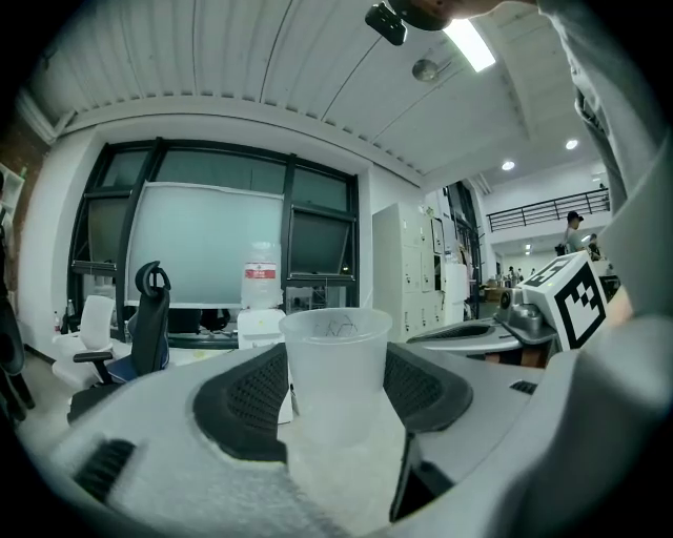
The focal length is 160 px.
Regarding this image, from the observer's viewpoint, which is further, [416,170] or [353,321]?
[416,170]

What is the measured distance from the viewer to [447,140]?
5.001 feet

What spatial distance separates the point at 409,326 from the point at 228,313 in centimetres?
236.1

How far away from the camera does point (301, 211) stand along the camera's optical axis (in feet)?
5.652

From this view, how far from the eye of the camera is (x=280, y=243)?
156.4 cm

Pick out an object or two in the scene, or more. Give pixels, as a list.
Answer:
- clear cup (337, 358)

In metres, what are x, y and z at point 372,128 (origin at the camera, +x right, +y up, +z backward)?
(0.455, 1.711, -1.577)

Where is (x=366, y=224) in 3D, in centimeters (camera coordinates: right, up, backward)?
(37.1, 51.3, -188.3)

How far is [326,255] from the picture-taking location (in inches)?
79.89

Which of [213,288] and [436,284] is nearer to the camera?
[213,288]

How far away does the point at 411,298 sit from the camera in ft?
4.624

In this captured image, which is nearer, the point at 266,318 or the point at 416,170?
the point at 266,318

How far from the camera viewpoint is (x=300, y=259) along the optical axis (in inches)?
72.08

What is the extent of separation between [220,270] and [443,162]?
11.025 ft

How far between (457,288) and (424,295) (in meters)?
0.673

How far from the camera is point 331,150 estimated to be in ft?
5.420

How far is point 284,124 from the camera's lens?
1.327 metres

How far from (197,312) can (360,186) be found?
8.140ft
